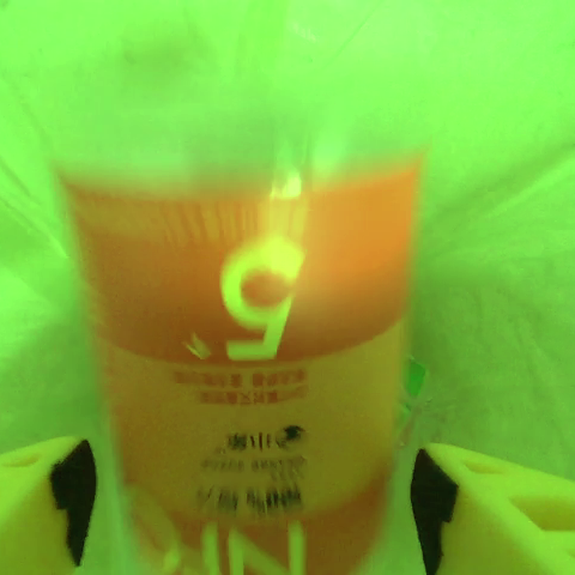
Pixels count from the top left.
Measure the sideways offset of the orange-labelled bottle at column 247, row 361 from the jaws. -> left: 0.1 cm
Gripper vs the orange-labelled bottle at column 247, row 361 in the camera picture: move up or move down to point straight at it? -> up
